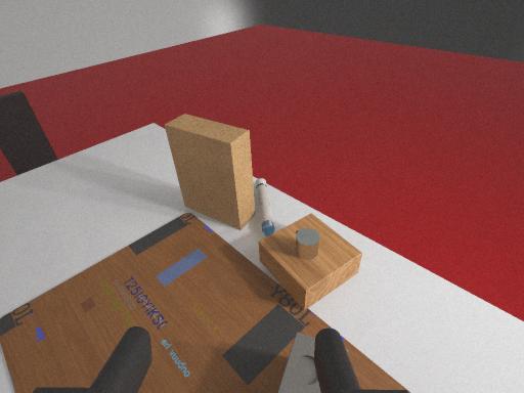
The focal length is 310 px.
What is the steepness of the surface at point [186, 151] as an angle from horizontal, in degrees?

Around 90°.

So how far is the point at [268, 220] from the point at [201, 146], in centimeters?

Around 13.8 cm.

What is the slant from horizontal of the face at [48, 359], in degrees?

Around 0°.

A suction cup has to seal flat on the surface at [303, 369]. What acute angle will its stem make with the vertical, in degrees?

Around 0°.

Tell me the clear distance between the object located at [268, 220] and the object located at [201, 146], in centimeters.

Around 0.6 cm.

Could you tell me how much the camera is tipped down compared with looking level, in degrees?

Around 39°.

